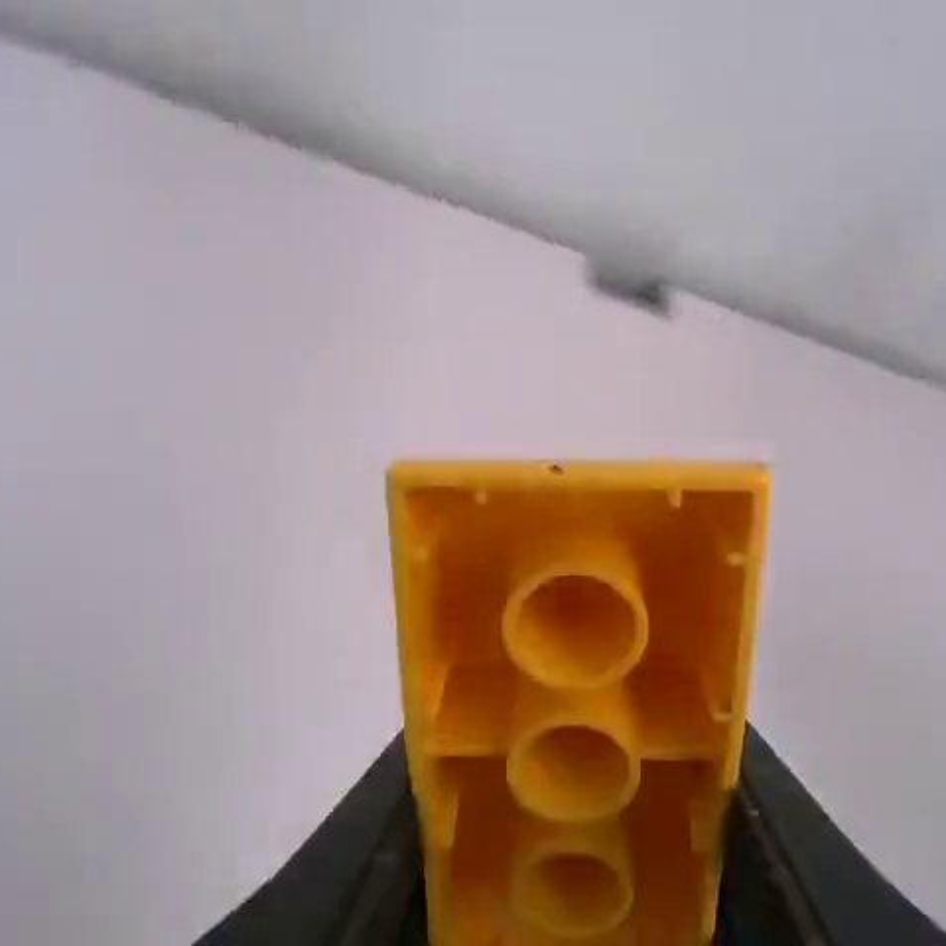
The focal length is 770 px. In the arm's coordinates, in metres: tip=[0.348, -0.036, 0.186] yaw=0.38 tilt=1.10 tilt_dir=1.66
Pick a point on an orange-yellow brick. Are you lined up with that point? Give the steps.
Orange-yellow brick: pixel (584, 720)
Where the gripper would land if it went straight down: (574, 759)
Error right in the image: about -0.012 m
Error up in the image: about -0.002 m
Image right, in the arm's axes = (cos(yaw), sin(yaw)) = (cos(0.38), sin(0.38)) = (0.929, 0.371)
Image up, in the arm's axes = (-sin(yaw), cos(yaw)) = (-0.371, 0.929)
Move = error right * image right + error up * image up = -0.012 * (0.929, 0.371) + (-0.002) * (-0.371, 0.929) = (-0.010, -0.006) m
Goal = tip + move = (0.348, -0.036) + (-0.010, -0.006) = (0.338, -0.042) m
Distance to move = sqrt((-0.010)^2 + (-0.006)^2) = 0.012 m
Lined up (within 0.02 m)? 0.012 < 0.02, so yes
